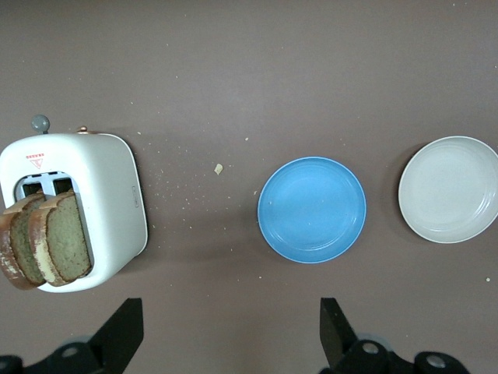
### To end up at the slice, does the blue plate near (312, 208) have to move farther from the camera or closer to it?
closer

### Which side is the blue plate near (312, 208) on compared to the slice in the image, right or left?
right

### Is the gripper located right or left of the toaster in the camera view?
right

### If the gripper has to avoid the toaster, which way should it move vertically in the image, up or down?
down

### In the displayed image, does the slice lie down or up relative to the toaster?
down

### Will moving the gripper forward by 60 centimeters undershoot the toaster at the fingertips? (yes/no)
no

